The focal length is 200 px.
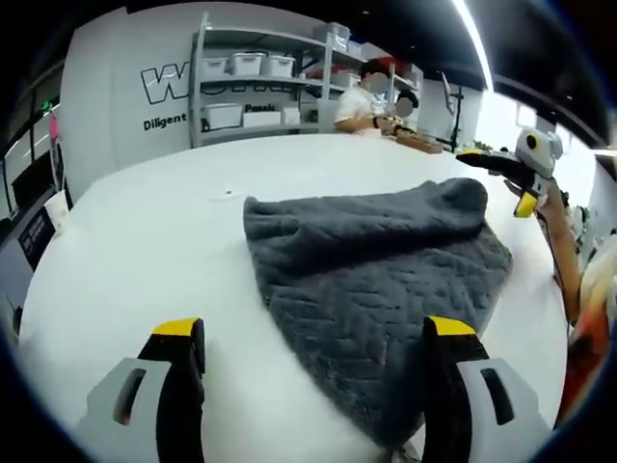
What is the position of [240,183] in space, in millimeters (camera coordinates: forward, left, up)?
(363, 136, 91)

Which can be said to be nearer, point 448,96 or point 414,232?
point 414,232

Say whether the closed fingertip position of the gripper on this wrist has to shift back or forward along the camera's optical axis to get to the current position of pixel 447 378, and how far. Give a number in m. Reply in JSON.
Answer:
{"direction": "back", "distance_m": 0.069}

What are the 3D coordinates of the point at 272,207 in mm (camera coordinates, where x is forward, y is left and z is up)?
(193, 39, 23)

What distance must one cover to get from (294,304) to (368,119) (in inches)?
55.78

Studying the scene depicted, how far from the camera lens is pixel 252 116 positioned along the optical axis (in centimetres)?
189.0

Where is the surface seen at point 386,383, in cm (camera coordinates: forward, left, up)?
(9.4, -4.5, -9.3)

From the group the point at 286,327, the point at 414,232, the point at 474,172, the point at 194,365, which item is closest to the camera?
the point at 194,365

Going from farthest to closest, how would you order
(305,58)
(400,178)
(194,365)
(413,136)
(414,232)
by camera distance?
1. (305,58)
2. (413,136)
3. (400,178)
4. (414,232)
5. (194,365)

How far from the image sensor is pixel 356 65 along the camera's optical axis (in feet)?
7.45

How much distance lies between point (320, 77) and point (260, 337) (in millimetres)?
3219

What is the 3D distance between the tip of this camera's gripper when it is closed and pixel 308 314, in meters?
0.02

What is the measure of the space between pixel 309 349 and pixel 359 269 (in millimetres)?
84

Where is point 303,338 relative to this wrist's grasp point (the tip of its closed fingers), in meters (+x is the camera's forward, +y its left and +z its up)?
(0.000, 0.004, -0.021)

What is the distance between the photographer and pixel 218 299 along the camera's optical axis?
0.15m

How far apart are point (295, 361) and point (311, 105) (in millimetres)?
3125

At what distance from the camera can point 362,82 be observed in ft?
4.00

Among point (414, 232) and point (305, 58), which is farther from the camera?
point (305, 58)

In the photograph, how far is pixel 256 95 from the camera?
6.969 feet

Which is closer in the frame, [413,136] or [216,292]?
[216,292]

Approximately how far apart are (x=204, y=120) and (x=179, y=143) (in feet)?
1.42

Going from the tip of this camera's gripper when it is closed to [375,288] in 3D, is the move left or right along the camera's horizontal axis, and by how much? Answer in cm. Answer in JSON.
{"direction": "right", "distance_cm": 5.5}

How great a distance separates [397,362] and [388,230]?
4.50 inches

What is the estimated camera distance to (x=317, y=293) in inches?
5.99

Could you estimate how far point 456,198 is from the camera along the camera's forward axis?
236 mm

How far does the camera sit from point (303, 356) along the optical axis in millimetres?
117

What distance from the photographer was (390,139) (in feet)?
4.16
